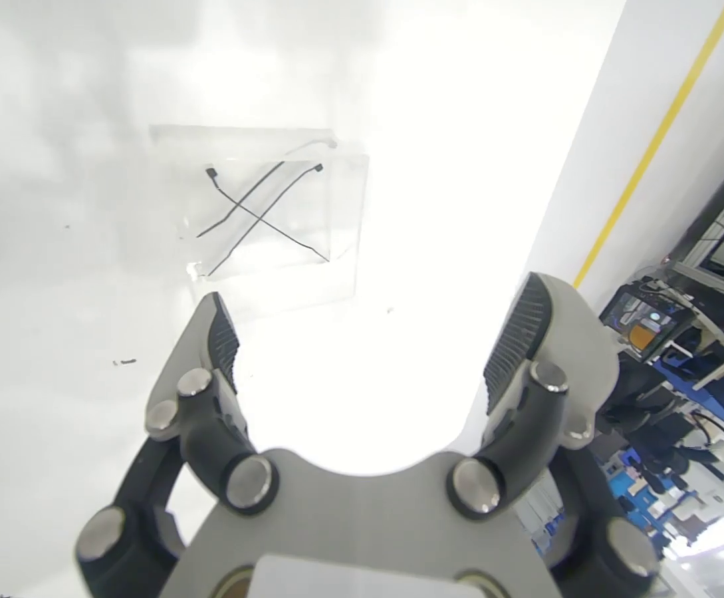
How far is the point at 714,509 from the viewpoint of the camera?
3.041 m

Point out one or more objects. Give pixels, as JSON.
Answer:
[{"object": "clear shallow tray", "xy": [347, 223]}]

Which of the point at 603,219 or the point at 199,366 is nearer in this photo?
the point at 199,366

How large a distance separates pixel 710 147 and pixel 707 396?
1783 mm

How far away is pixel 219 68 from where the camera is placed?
130 mm

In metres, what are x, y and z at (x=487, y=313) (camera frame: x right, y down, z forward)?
(0.162, 0.017, 0.382)

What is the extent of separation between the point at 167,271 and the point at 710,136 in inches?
101.39

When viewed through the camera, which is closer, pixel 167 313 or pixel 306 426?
pixel 167 313

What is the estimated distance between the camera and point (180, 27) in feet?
0.383

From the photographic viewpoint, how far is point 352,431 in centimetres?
42.0

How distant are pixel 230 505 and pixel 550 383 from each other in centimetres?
7.0

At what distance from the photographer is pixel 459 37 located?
0.162 meters

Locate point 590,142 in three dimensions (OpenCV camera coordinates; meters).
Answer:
(0.968, -0.664, 1.188)

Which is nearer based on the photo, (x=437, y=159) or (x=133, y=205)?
(x=133, y=205)

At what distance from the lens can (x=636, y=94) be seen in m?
1.125

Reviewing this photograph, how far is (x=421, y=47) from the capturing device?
158 mm

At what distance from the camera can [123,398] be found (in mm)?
226

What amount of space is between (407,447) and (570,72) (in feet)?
1.821
